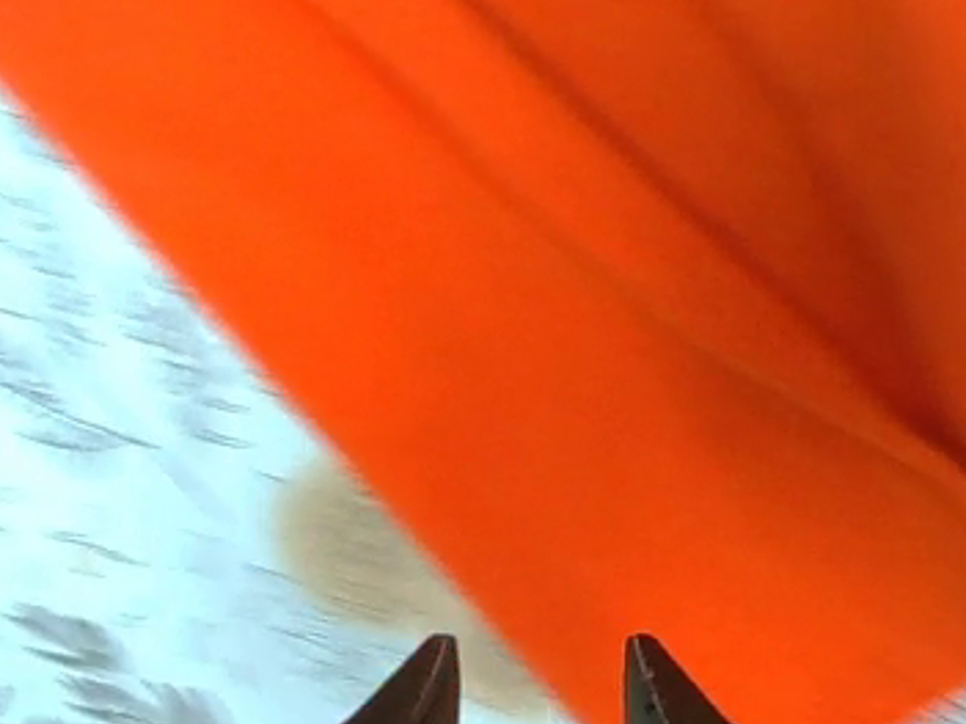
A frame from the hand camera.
Is the orange cloth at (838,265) within 3 cm of the gripper's line of approach? Reply YES or NO. Answer: NO.
Project the fingertip-to-orange cloth vector onto the approach axis: how long is it? Answer in centimeters. Number only. Answer: 8.7
